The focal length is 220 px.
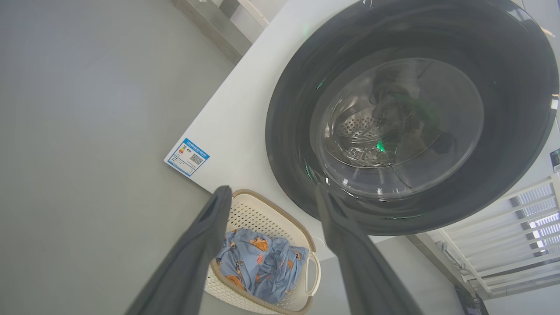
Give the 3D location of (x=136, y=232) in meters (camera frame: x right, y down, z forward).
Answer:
(-0.284, 0.161, 0.417)

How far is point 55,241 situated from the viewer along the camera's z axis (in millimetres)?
324

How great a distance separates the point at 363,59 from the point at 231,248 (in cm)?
46.1

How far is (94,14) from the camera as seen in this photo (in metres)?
0.634

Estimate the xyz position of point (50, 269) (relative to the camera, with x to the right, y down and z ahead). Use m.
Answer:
(-0.349, 0.180, 0.304)

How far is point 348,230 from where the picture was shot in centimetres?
7.6

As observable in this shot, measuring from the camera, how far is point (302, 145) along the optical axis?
1.372 ft

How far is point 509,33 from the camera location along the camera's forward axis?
26.0 cm

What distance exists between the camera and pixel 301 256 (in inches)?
21.61

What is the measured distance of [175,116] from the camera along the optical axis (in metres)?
0.650

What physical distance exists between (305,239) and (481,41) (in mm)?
534

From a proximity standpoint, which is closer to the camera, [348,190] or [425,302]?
[348,190]

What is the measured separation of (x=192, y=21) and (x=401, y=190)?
1.083m

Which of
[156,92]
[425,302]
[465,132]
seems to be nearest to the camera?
[465,132]

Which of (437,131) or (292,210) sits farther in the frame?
(292,210)

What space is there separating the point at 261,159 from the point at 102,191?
1.057ft

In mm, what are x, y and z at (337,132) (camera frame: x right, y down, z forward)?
(122, -40, 452)

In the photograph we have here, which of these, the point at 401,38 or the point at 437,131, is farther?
the point at 437,131

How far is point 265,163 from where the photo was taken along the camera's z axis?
48.1cm

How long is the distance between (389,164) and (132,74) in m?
0.743

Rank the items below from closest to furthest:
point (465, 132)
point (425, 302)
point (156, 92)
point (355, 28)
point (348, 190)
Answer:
point (355, 28) < point (465, 132) < point (348, 190) < point (156, 92) < point (425, 302)

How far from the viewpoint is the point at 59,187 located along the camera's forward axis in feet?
1.197

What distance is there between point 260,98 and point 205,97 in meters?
0.478
